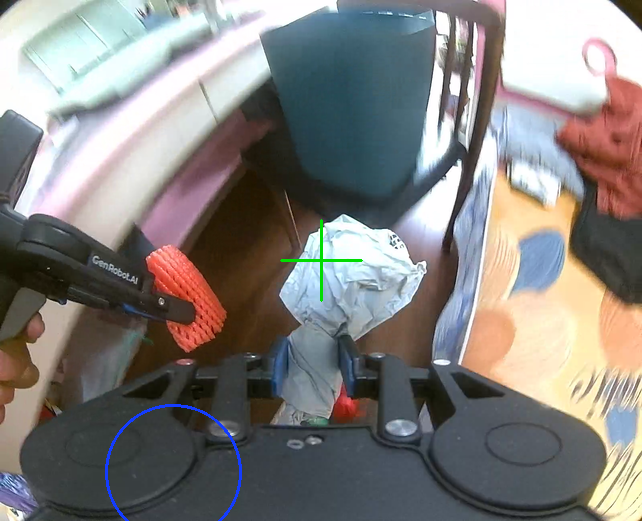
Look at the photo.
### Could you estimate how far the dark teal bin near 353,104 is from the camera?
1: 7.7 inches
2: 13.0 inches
2: 13.0 inches

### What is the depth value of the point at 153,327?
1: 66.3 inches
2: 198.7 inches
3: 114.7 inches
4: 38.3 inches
4: 38.3 inches

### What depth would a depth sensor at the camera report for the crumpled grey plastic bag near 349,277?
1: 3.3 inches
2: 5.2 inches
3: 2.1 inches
2: 5.2 inches

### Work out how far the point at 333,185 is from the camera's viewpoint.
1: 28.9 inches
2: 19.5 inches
2: 19.5 inches

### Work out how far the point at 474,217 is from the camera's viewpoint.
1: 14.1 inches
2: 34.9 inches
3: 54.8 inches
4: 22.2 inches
4: 22.2 inches

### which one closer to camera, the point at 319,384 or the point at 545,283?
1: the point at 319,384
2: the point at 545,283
1: the point at 319,384

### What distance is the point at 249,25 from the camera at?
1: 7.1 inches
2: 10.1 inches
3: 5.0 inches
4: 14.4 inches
4: 14.4 inches

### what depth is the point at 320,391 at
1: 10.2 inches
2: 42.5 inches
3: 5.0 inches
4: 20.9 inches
3: 5.0 inches

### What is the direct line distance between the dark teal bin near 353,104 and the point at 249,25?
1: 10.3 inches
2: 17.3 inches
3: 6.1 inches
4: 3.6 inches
1: 10.3 inches

